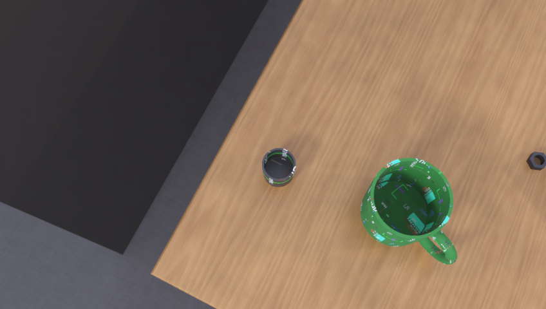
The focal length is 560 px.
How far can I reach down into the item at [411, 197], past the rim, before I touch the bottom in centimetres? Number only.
7
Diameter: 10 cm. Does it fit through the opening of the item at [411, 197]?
no
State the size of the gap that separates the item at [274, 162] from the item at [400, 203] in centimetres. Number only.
7
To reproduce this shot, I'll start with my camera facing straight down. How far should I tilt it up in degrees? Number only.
16
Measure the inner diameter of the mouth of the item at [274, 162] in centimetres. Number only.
3
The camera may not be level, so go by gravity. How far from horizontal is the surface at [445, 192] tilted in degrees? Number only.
88
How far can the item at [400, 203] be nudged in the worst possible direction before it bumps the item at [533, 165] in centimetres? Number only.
11
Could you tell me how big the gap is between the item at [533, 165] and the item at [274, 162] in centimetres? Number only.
23
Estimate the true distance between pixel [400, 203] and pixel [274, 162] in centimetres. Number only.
13
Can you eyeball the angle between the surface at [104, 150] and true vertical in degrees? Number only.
0
